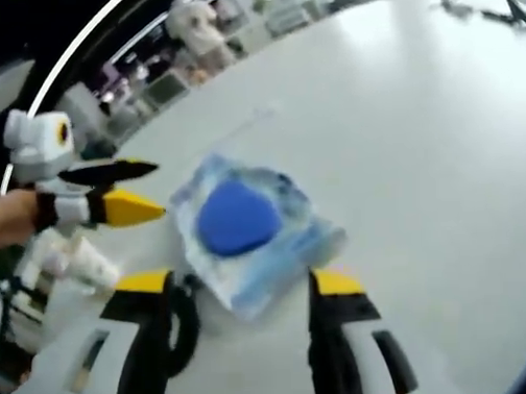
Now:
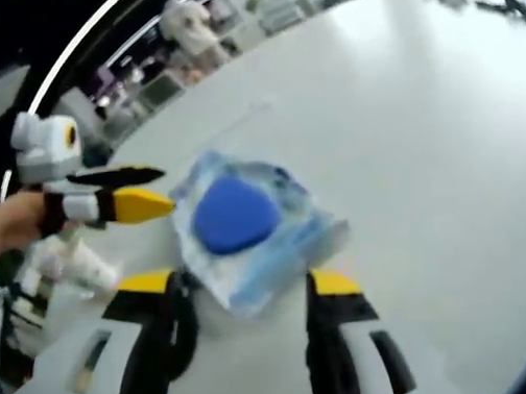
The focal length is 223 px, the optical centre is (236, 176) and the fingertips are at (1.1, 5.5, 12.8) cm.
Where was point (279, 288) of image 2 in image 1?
[279, 290]
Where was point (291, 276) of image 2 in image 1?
[290, 279]
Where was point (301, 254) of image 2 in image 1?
[300, 260]
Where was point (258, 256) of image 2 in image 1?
[259, 260]
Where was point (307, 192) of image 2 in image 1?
[308, 199]
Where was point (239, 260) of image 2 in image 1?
[241, 262]
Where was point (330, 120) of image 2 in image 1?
[332, 127]
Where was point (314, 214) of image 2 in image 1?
[314, 222]
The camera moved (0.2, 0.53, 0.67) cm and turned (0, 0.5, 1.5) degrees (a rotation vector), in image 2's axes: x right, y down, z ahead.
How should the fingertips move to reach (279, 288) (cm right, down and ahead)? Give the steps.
Match in image 1: (279, 290)
Lens distortion: too large to triangulate
Depth by eye ≈ 13.4 cm
Right of the camera ≈ 2.8 cm
Down from the camera ≈ 7.5 cm
From the fingertips = (right, down, depth) - fingertips = (2.8, 7.5, 13.4) - (1.1, 5.5, 12.8) = (1.7, 2.0, 0.6) cm
Between the fingers? no
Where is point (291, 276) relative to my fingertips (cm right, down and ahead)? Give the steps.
Match in image 1: (290, 279)
Lens distortion: too large to triangulate
Depth by eye ≈ 14.2 cm
Right of the camera ≈ 3.8 cm
Down from the camera ≈ 7.0 cm
From the fingertips = (right, down, depth) - fingertips = (3.8, 7.0, 14.2) - (1.1, 5.5, 12.8) = (2.7, 1.5, 1.4) cm
Between the fingers? maybe
